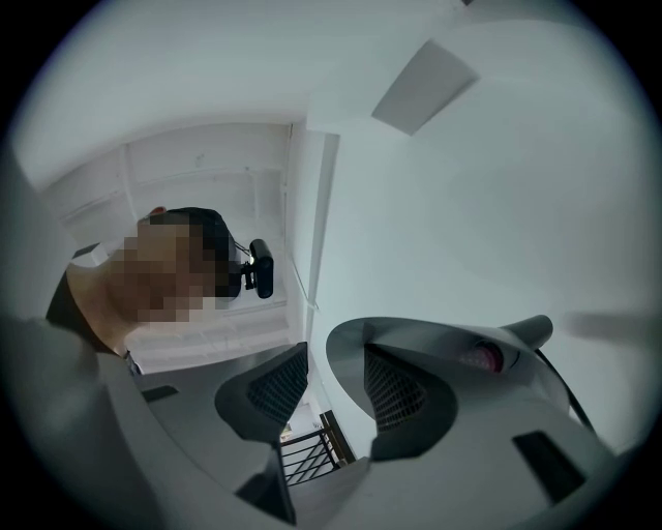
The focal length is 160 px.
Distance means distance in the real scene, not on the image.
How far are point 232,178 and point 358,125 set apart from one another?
141.4 cm

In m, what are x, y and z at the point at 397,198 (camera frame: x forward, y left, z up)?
(0.399, -0.171, 0.188)

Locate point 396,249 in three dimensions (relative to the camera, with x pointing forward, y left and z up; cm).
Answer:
(43.4, -17.5, 4.6)

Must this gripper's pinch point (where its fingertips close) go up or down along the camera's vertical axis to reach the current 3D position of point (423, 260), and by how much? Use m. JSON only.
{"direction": "up", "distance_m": 0.067}

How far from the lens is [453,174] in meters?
0.248

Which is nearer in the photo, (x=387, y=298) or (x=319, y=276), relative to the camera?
(x=387, y=298)

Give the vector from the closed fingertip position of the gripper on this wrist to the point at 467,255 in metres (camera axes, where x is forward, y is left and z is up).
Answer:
(0.151, -0.267, 0.074)

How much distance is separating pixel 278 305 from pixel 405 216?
9.199 ft

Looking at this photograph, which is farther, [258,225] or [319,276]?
[258,225]

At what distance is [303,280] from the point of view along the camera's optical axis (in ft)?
4.229

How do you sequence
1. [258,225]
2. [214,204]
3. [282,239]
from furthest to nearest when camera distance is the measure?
1. [282,239]
2. [258,225]
3. [214,204]

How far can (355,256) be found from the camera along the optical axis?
0.638 meters

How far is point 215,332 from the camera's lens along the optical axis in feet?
8.069

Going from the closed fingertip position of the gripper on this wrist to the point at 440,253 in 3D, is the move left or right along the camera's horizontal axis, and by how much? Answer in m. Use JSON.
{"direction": "right", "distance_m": 0.240}

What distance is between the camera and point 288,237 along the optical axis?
1677 mm

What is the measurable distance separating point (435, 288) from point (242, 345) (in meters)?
3.971

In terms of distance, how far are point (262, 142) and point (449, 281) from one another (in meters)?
1.636

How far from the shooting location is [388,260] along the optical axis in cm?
46.8

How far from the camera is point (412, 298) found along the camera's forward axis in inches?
15.75

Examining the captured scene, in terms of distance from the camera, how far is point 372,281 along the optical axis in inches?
21.77

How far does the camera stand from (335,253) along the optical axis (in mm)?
802

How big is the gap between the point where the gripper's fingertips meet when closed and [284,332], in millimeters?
3757

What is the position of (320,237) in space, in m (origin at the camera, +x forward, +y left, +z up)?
(0.916, 0.094, 0.168)

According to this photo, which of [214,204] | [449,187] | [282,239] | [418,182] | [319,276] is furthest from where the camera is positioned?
[282,239]

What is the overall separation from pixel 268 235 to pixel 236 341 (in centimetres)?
263.8

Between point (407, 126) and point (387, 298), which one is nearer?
point (407, 126)

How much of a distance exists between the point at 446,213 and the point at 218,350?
13.852 ft
